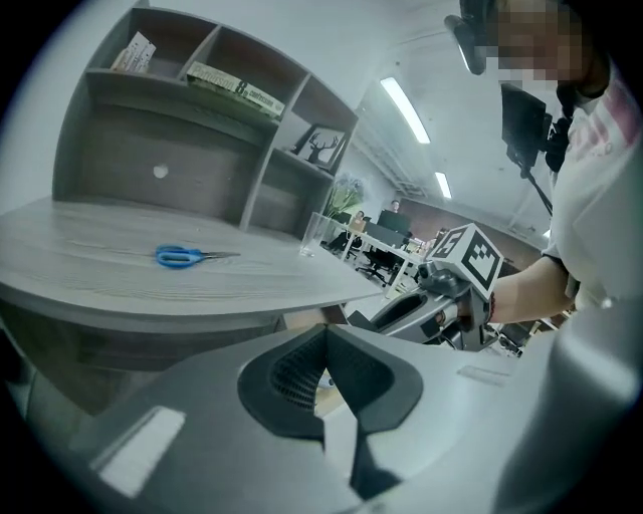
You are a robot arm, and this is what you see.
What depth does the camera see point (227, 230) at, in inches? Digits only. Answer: 15.5
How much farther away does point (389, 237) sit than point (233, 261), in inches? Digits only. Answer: 86.0
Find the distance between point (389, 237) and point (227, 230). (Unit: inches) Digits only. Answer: 97.6
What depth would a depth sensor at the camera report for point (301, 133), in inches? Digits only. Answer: 19.9
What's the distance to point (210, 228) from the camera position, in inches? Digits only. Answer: 14.0
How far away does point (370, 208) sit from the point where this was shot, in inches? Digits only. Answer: 174.5
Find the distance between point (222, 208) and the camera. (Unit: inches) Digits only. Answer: 18.4
